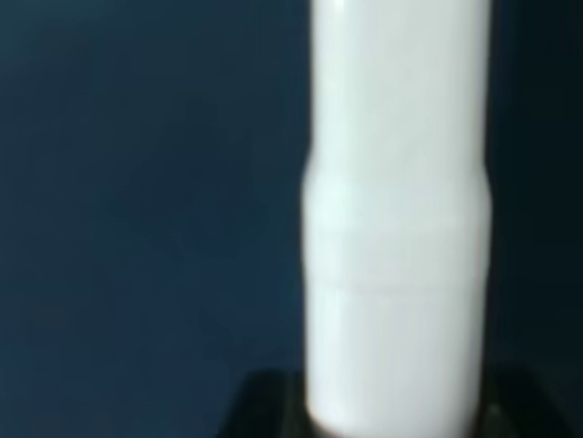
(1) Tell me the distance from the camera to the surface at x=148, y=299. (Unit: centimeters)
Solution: 14.5 cm
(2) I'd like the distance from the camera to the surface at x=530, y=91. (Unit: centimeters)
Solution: 12.5 cm
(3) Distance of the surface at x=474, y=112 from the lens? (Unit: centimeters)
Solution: 9.5 cm
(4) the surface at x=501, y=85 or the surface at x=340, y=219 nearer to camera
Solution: the surface at x=340, y=219
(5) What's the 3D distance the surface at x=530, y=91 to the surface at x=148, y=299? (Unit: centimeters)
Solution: 5.2 cm
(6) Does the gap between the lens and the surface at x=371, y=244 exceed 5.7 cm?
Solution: yes
